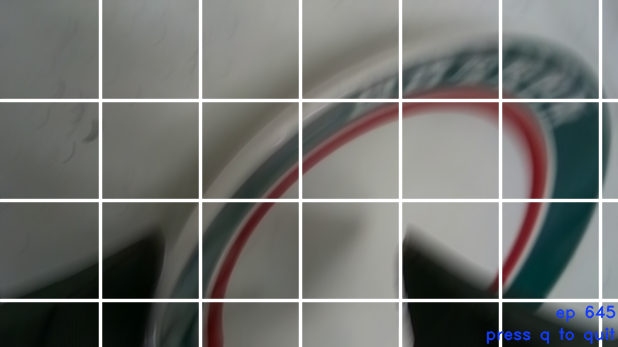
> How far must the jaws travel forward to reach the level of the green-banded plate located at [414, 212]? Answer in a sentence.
The along-axis distance from the fingertips to the green-banded plate located at [414, 212] works out to 3.2cm.
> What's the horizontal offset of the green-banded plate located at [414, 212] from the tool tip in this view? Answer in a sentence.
The TCP must translate sideways to align with the green-banded plate located at [414, 212], by 5.5cm right.
